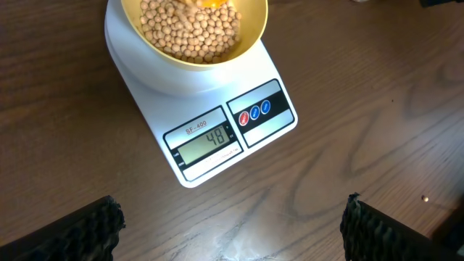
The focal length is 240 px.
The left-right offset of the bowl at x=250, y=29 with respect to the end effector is 1.6 cm to the right.
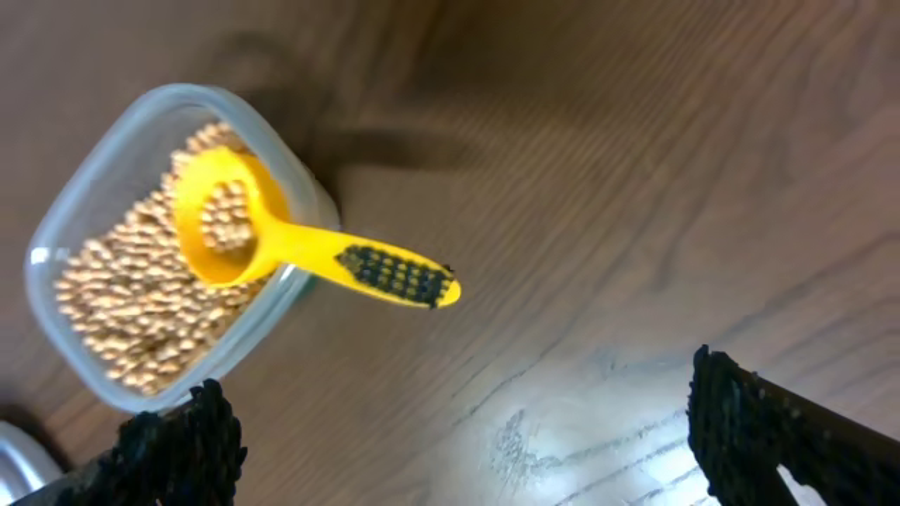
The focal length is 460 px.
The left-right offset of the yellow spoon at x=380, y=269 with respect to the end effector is 2.6 cm to the left.
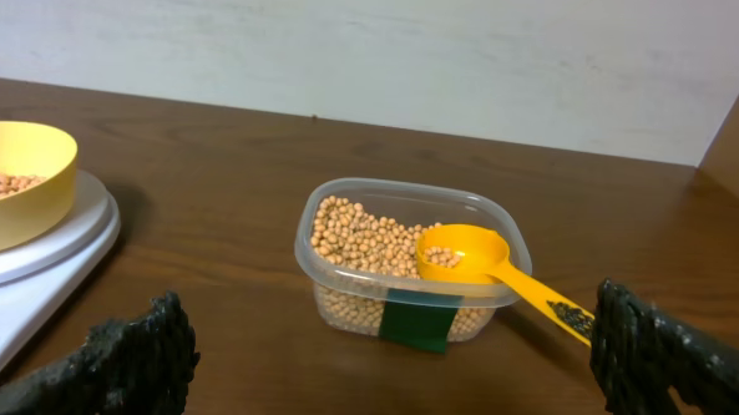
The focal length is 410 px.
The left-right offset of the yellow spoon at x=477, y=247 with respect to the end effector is 7.2 cm to the right.
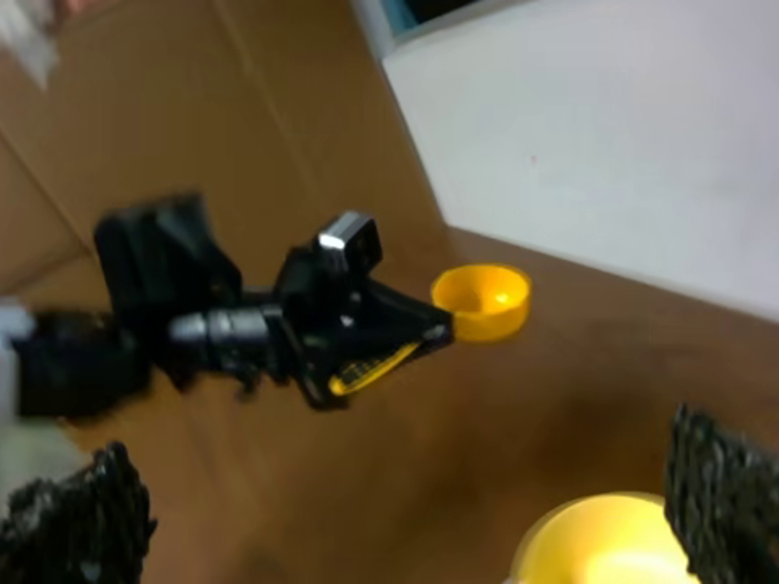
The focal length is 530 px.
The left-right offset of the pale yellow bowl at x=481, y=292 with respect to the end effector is 6.7 cm to the right.
